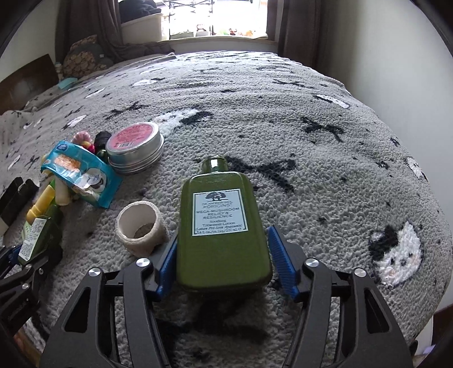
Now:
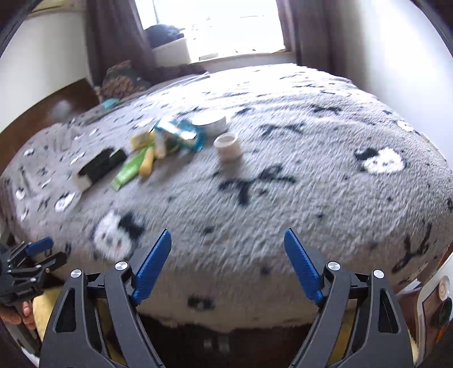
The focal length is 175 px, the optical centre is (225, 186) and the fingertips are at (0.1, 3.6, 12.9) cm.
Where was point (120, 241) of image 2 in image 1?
out of view
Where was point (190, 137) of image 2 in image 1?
[92, 183]
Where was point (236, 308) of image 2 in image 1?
out of view
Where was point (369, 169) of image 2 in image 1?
[384, 278]
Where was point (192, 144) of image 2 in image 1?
[96, 197]
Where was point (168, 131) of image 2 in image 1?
[59, 173]
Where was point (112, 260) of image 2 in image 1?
out of view
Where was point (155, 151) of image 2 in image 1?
[55, 195]
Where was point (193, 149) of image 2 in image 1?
[99, 204]
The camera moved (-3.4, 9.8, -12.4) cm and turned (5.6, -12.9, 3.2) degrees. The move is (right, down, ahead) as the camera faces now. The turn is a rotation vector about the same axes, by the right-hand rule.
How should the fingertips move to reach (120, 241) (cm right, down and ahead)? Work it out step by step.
Match in image 1: out of view, so can't triangulate
Depth by eye ≈ 17.4 cm
Right of the camera ≈ -12.7 cm
Down from the camera ≈ 6.6 cm
From the fingertips = (right, down, depth) - fingertips = (-12.7, 6.6, 17.4) - (0.1, 3.6, 12.9) = (-12.8, 3.0, 4.5) cm
Between the fingers? no
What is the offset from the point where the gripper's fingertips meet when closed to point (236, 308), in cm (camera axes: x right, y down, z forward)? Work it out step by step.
Match in image 1: out of view, so can't triangulate
Depth by eye ≈ 13.5 cm
Right of the camera ≈ 1.0 cm
Down from the camera ≈ 11.6 cm
From the fingertips = (right, down, depth) - fingertips = (1.0, 11.6, 13.5) - (0.1, 3.6, 12.9) = (0.9, 8.0, 0.6) cm
Between the fingers? no
